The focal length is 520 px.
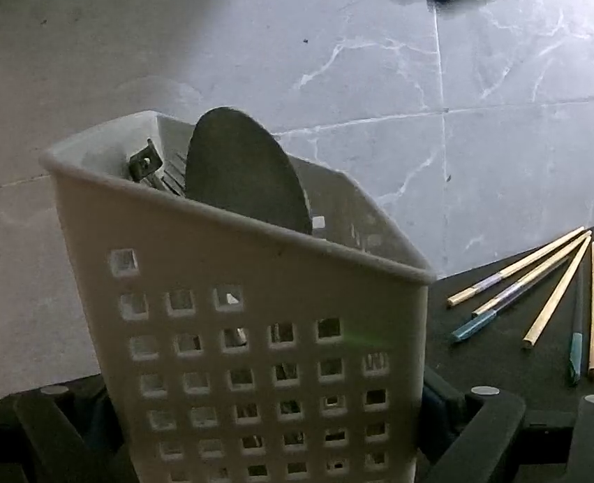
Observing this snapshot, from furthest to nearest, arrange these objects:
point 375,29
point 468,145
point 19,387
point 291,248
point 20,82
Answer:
point 468,145, point 375,29, point 19,387, point 20,82, point 291,248

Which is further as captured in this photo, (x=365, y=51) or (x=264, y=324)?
(x=365, y=51)

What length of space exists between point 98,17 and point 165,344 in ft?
0.83

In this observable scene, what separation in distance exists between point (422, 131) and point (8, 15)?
304 millimetres

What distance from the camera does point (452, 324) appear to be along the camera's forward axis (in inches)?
13.98

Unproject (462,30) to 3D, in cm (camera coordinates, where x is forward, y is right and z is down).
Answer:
(38.2, 13.5, -16.9)

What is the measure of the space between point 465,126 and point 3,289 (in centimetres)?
36.6

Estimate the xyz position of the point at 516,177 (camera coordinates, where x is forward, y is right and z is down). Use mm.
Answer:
(442, 199, -57)

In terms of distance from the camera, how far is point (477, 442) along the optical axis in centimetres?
7.8

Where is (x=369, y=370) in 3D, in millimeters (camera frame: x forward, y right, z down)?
(110, 16, 28)

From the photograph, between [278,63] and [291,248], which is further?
[278,63]

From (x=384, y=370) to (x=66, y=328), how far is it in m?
0.28

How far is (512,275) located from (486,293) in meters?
0.04

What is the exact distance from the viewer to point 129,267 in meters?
0.10

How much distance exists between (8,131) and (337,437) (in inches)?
10.62

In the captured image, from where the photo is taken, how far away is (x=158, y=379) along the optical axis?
0.11 metres

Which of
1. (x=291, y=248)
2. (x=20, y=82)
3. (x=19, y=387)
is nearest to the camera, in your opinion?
(x=291, y=248)

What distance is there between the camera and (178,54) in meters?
0.31

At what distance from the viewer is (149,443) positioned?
11.6 centimetres

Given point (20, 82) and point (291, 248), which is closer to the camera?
point (291, 248)

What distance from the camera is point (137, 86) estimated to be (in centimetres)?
30.2

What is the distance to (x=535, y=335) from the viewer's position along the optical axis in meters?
0.32

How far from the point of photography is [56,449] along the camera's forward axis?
74 millimetres
